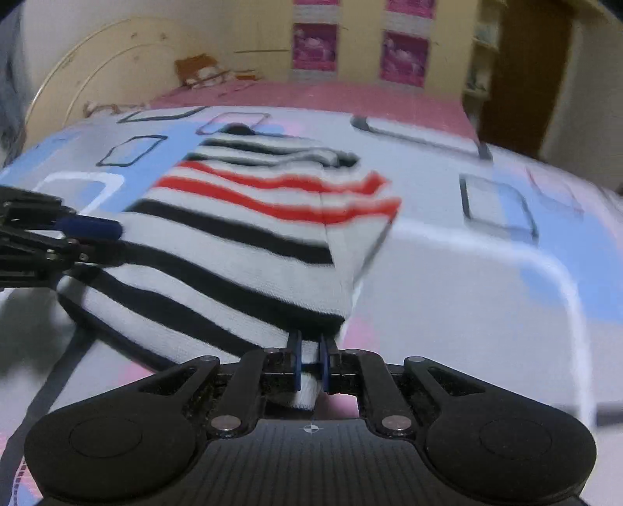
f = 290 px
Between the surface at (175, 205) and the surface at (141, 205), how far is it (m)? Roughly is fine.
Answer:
Looks like 0.04 m.
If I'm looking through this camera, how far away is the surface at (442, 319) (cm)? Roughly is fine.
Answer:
The surface at (442, 319) sits about 22 cm away.
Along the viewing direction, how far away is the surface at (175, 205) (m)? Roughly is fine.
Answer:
0.20 m or so.
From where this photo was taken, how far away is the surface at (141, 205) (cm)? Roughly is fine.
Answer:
The surface at (141, 205) sits about 21 cm away.
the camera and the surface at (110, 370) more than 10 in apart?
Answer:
no
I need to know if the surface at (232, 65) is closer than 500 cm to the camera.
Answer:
yes
